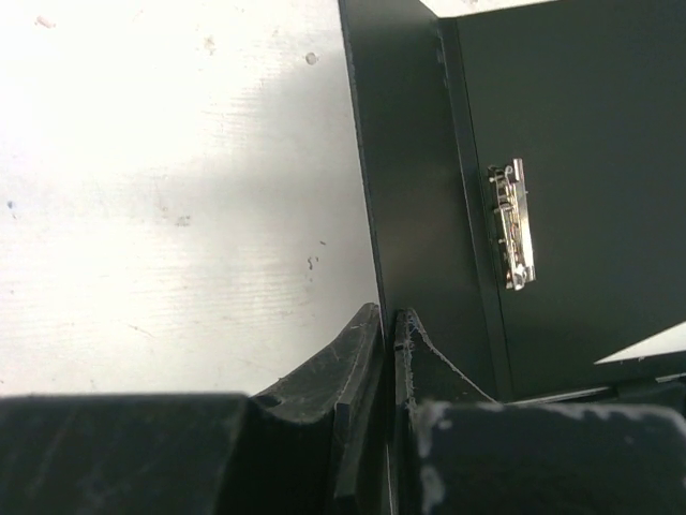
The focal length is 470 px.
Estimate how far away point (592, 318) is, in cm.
41.6
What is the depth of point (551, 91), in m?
0.34
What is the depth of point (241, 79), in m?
0.28
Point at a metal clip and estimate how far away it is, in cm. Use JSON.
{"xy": [505, 176], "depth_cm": 34.5}
